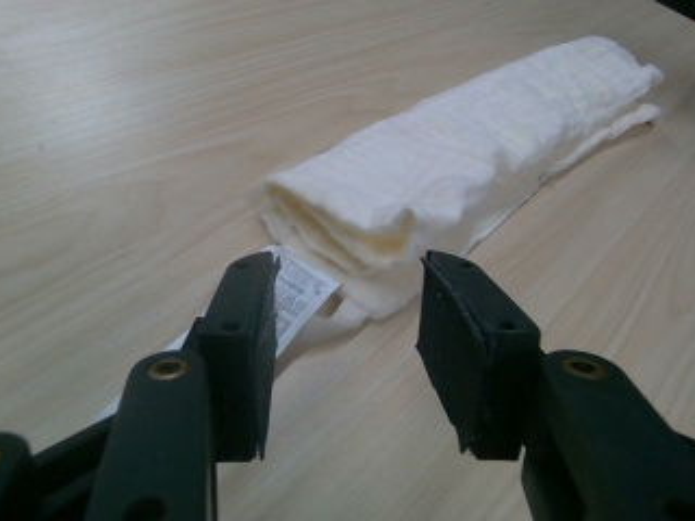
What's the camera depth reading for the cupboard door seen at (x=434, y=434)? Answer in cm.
No cupboard door in view, so I can't say.

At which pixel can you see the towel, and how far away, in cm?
(x=463, y=163), 21.9 cm

